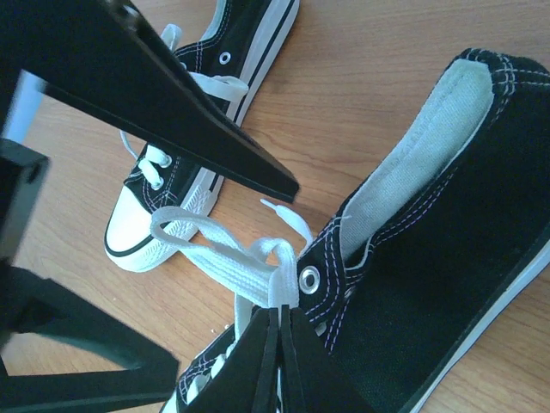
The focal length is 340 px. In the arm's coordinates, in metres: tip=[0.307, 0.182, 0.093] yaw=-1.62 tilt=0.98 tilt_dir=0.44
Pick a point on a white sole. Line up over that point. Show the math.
White sole: pixel (537, 264)
Spot straight below the gripper: (348, 329)
Error right in the image ≈ 0.065 m
Error up in the image ≈ 0.021 m
Image right, in the arm's axes = (cos(yaw), sin(yaw)) = (cos(-1.62), sin(-1.62)) = (-0.049, -0.999)
Image up, in the arm's axes = (-sin(yaw), cos(yaw)) = (0.999, -0.049)
Move = error right · image right + error up · image up = 0.065 · (-0.049, -0.999) + 0.021 · (0.999, -0.049) = (0.018, -0.066) m
New position = tip + move = (0.307, 0.182) + (0.018, -0.066) = (0.325, 0.116) m
Length of the move = √(0.018² + (-0.066)²) = 0.068 m
Lined up already (within 0.02 m)? 0.068 ≥ 0.02, so no
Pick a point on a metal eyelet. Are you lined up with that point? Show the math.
Metal eyelet: pixel (310, 279)
Spot straight below the gripper: (348, 329)
Error right in the image ≈ -0.003 m
Error up in the image ≈ 0.017 m
Image right, in the arm's axes = (cos(yaw), sin(yaw)) = (cos(-1.62), sin(-1.62)) = (-0.049, -0.999)
Image up, in the arm's axes = (-sin(yaw), cos(yaw)) = (0.999, -0.049)
Move = error right · image right + error up · image up = -0.003 · (-0.049, -0.999) + 0.017 · (0.999, -0.049) = (0.017, 0.002) m
New position = tip + move = (0.307, 0.182) + (0.017, 0.002) = (0.324, 0.184) m
Length of the move = √(0.017² + 0.002²) = 0.017 m
Lined up (within 0.02 m)? 0.017 < 0.02, so yes
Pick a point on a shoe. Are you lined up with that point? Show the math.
Shoe: pixel (229, 62)
Spot straight below the gripper: (348, 329)
Error right in the image ≈ -0.077 m
Error up in the image ≈ 0.175 m
Image right, in the arm's axes = (cos(yaw), sin(yaw)) = (cos(-1.62), sin(-1.62)) = (-0.049, -0.999)
Image up, in the arm's axes = (-sin(yaw), cos(yaw)) = (0.999, -0.049)
Move = error right · image right + error up · image up = -0.077 · (-0.049, -0.999) + 0.175 · (0.999, -0.049) = (0.179, 0.068) m
New position = tip + move = (0.307, 0.182) + (0.179, 0.068) = (0.486, 0.250) m
Length of the move = √(0.179² + 0.068²) = 0.191 m
Lined up (within 0.02 m)? 0.191 ≥ 0.02, so no
